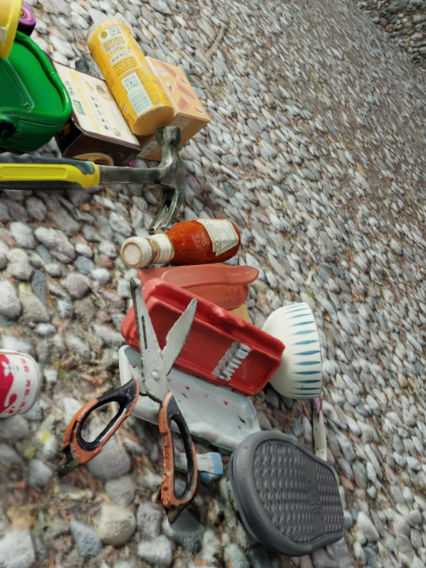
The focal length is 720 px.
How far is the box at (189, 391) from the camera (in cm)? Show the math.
Endpoints: (133, 282), (213, 445)
Physical size ≈ 18.9 cm
Apparent size = √((213 − 133)² + (445 − 282)²) = 182 px
Distance from the camera = focal length × physical size / apparent size = 720 × 18.9 / 182 = 74.8 cm
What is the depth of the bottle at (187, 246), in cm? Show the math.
Endpoints: (119, 249), (240, 239)
Physical size ≈ 14.3 cm
Apparent size = √((240 − 119)² + (249 − 239)²) = 121 px
Distance from the camera = focal length × physical size / apparent size = 720 × 14.3 / 121 = 85.1 cm
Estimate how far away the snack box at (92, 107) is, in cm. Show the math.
Endpoints: (53, 62), (134, 158)
Physical size ≈ 15.1 cm
Apparent size = √((134 − 53)² + (158 − 62)²) = 126 px
Distance from the camera = focal length × physical size / apparent size = 720 × 15.1 / 126 = 86.3 cm
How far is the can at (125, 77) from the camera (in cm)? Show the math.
Endpoints: (96, 22), (154, 134)
Physical size ≈ 15.7 cm
Apparent size = √((154 − 96)² + (134 − 22)²) = 126 px
Distance from the camera = focal length × physical size / apparent size = 720 × 15.7 / 126 = 89.7 cm
